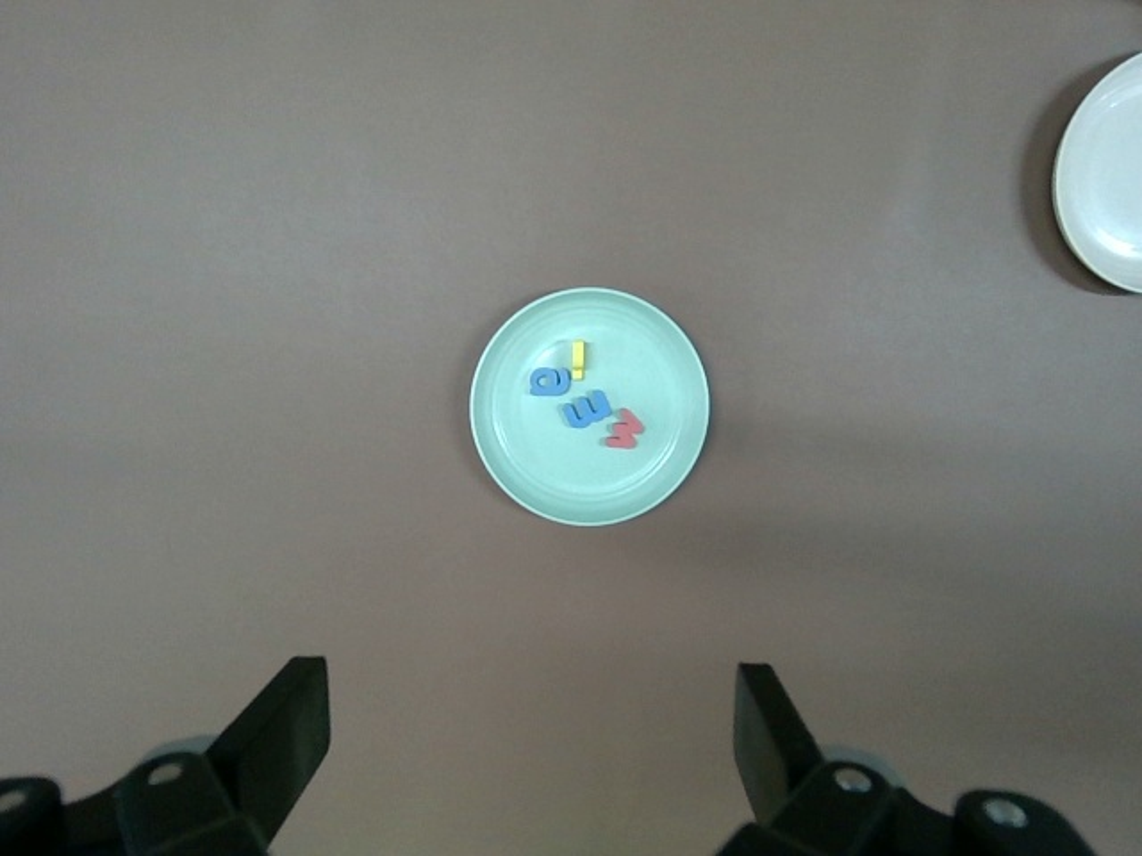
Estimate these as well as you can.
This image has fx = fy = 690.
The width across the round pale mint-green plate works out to 19.9 cm.
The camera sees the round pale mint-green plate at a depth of 60.4 cm.
